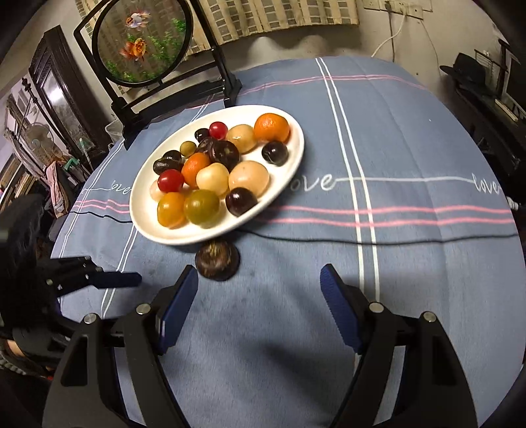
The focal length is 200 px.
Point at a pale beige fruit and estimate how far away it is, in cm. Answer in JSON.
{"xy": [249, 174], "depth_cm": 20.6}
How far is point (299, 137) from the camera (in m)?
0.222
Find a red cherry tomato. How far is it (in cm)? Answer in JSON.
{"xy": [170, 180], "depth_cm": 22.4}
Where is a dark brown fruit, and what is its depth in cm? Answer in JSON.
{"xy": [218, 257], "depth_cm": 17.9}
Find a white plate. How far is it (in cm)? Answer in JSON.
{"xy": [143, 207], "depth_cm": 25.3}
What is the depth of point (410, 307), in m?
0.115
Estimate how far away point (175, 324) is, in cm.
7.5
